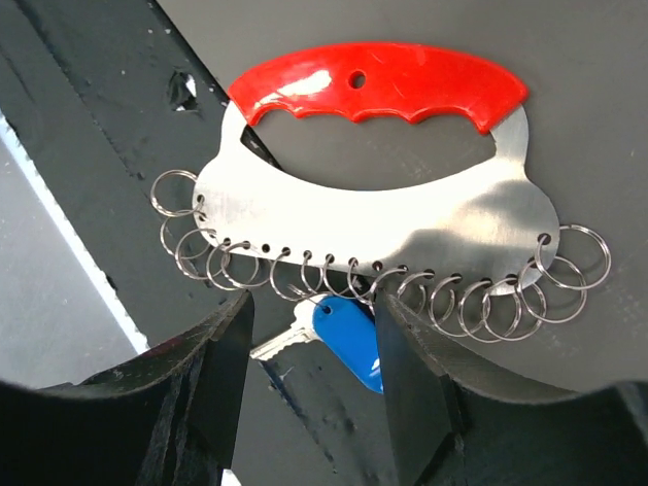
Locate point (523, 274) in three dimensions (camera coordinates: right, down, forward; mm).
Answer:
(71, 11, 143)

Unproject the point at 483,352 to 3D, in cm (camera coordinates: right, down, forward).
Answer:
(6.0, 4.1, 15.1)

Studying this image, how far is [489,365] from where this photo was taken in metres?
0.085

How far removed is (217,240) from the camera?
0.598 ft

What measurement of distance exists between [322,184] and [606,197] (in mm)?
100

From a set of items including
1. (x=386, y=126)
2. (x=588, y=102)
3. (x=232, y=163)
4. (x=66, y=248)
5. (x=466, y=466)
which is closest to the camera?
(x=466, y=466)

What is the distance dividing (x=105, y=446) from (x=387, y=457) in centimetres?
14.2

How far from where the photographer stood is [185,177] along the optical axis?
190mm

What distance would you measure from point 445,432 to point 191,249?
15.3 cm

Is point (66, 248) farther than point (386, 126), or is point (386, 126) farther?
point (66, 248)

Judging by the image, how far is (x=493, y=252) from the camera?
0.145 meters

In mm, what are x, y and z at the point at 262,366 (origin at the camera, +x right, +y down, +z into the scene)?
(-28, 56, 184)

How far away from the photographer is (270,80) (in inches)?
6.50

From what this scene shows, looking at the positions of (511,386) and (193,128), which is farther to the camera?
(193,128)

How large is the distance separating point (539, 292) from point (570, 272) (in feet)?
0.040

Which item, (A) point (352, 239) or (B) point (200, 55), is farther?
(B) point (200, 55)

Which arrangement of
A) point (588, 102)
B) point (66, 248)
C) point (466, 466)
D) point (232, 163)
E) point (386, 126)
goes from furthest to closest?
point (66, 248) > point (232, 163) > point (386, 126) > point (588, 102) > point (466, 466)

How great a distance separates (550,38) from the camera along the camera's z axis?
5.16 inches

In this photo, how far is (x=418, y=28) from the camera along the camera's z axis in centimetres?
14.6

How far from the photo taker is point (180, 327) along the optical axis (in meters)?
0.201

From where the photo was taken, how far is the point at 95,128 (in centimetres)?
20.6

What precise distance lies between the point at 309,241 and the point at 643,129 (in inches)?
4.69

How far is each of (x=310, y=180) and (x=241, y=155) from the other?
0.107 feet
